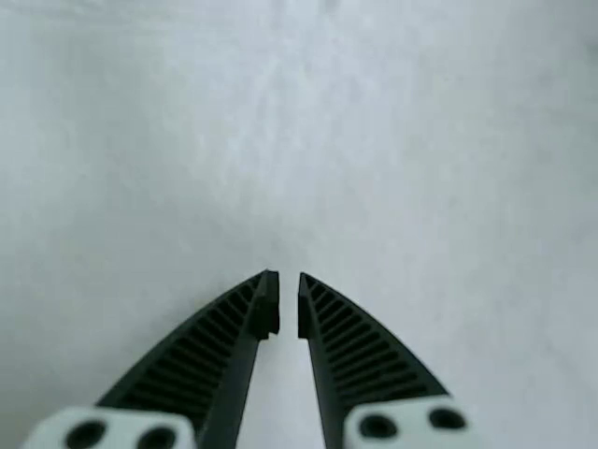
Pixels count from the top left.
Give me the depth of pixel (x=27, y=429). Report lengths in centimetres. 14.9 cm
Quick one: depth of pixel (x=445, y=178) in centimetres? 14.1 cm
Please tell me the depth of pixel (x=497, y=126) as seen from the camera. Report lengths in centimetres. 14.1 cm
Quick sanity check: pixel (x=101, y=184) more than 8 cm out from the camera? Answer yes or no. yes
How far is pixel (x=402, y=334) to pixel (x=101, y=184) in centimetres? 11.7 cm
